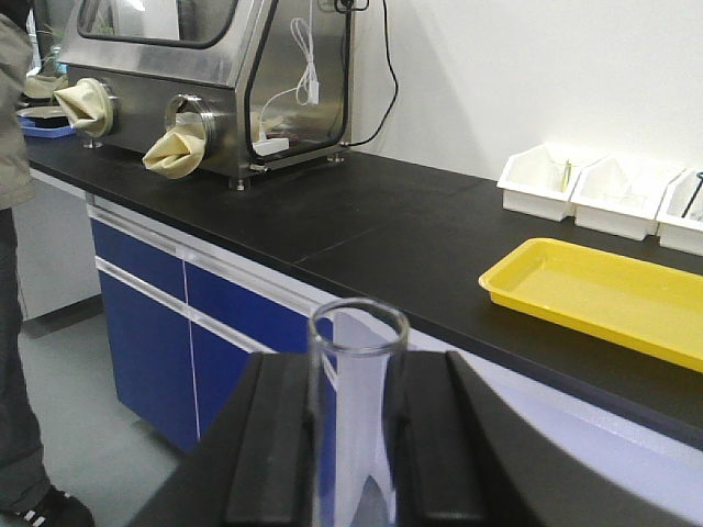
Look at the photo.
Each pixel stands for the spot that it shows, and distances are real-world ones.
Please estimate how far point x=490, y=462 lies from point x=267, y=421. 36 millimeters
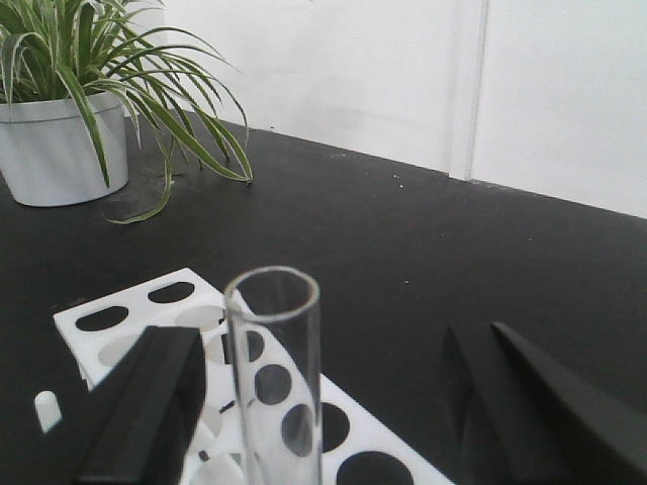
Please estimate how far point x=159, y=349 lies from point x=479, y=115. 611 millimeters
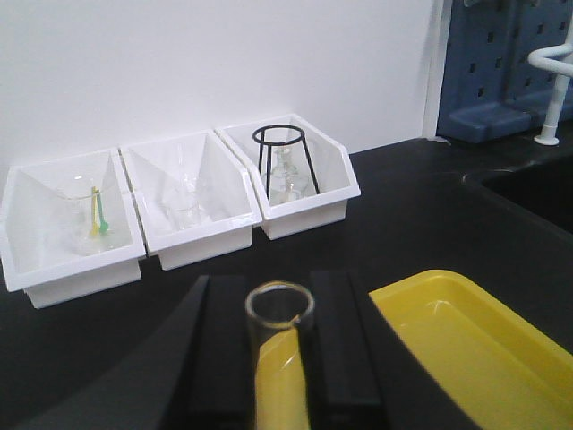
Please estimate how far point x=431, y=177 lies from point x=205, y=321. 772 millimeters
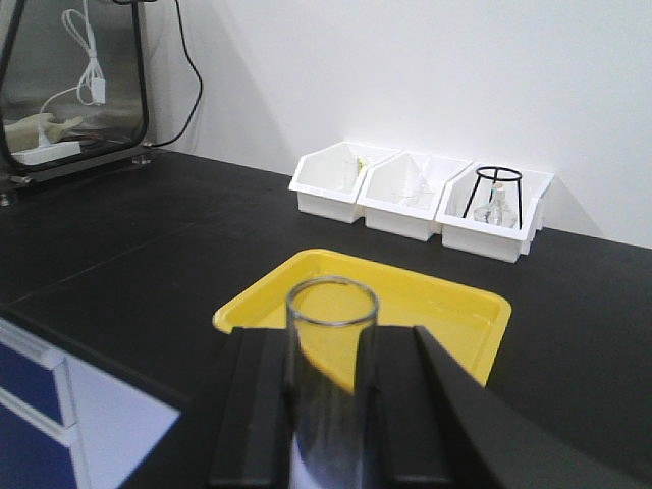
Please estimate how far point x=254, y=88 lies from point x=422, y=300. 794 millimeters
